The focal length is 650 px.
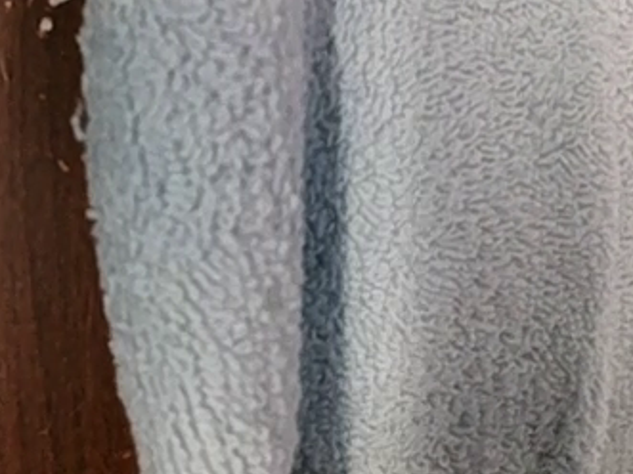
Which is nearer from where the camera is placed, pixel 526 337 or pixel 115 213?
pixel 115 213

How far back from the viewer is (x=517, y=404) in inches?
3.83

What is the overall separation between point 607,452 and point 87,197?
96 millimetres

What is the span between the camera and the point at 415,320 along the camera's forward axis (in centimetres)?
9.0

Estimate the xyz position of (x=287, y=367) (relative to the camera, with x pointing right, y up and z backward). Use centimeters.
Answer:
(-0.3, -1.5, -7.3)

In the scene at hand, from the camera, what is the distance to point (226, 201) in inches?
2.69

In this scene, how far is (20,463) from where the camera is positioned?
0.092 meters

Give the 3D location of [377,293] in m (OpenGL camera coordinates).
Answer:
(0.008, -0.008, -0.088)

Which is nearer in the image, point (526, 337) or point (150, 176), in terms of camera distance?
point (150, 176)

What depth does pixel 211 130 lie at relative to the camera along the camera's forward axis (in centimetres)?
6.8

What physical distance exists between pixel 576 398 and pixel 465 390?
2.2 centimetres

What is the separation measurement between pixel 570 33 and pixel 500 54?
0.015 m

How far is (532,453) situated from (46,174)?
0.288 ft

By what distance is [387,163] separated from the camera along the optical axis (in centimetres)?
8.7

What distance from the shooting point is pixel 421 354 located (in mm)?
91

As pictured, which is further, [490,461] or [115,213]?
[490,461]

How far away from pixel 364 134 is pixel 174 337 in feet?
0.122

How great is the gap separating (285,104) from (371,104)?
0.054ft

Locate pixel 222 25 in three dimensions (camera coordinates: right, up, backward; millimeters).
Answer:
(-10, 23, -69)

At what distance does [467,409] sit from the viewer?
0.095 m

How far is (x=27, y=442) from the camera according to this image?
9.2 centimetres
